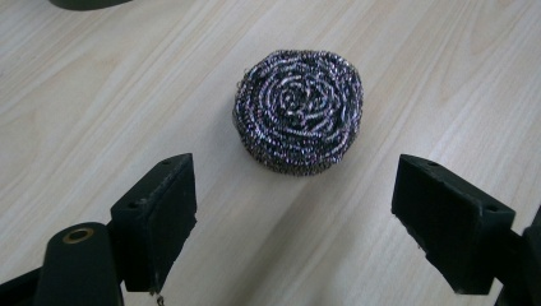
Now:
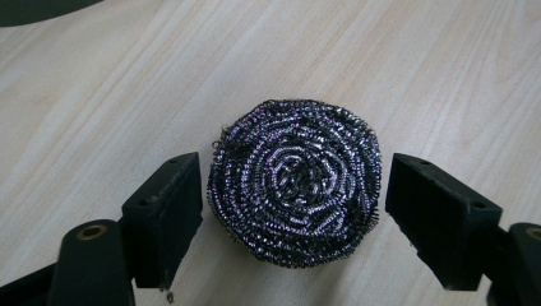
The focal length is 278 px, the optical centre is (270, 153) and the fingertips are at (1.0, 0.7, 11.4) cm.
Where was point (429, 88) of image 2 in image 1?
[413, 57]
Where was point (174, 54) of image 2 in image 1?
[208, 30]
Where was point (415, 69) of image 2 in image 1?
[401, 43]
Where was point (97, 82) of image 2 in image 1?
[149, 49]
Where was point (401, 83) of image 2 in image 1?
[389, 53]
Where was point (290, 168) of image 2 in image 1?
[293, 91]
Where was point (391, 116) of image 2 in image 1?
[379, 79]
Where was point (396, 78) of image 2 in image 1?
[385, 49]
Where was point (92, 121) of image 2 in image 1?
[145, 78]
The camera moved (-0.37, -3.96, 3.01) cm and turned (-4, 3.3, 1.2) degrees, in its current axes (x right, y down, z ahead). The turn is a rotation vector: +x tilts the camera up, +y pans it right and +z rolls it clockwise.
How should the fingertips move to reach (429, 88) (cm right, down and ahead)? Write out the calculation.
In image 1: (413, 57)
Lens distortion: small
Corrected for the turn = (413, 57) rotated by (4, -3.3, -1.2) degrees = (395, 35)
Disparity in y = 35 - 88 = -53 px
Pixels from centre = 35 - 153 = -118 px
Depth = (focal length * move down - pixels from centre * move ahead) / disparity = (278 * (-3.96) - (-118) * 3.01) / (-53) = (-1100.88 - (-355.18)) / (-53) = -745.7 / (-53) = 14.1 cm
Right of the camera = (x - centre x) * depth / focal length = (429 - 270) * 14.1 / 278 = 8.1 cm
Down from the camera = (y - centre y) * depth / focal length = (88 - 153) * 14.1 / 278 = -3.3 cm
Offset = (right, down, depth) - fingertips = (8.1, -3.3, 14.1) - (1.0, 0.7, 11.4) = (7.1, -4.0, 2.7) cm
Would closing now pinch that exact spot? no
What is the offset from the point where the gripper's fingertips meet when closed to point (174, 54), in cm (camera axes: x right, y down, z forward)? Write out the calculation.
In image 1: (208, 30)
Lens distortion: small
Corrected for the turn = (208, 30) rotated by (4, -3.3, -1.2) degrees = (186, 5)
Disparity in y = 5 - 54 = -49 px
Pixels from centre = 5 - 153 = -148 px
Depth = (focal length * move down - pixels from centre * move ahead) / disparity = (278 * (-3.96) - (-148) * 3.01) / (-49) = (-1100.88 - (-445.48)) / (-49) = -655.4 / (-49) = 13.4 cm
Right of the camera = (x - centre x) * depth / focal length = (174 - 270) * 13.4 / 278 = -4.6 cm
Down from the camera = (y - centre y) * depth / focal length = (54 - 153) * 13.4 / 278 = -4.8 cm
Offset = (right, down, depth) - fingertips = (-4.6, -4.8, 13.4) - (1.0, 0.7, 11.4) = (-5.6, -5.5, 2.0) cm
Would closing now pinch that exact spot? no
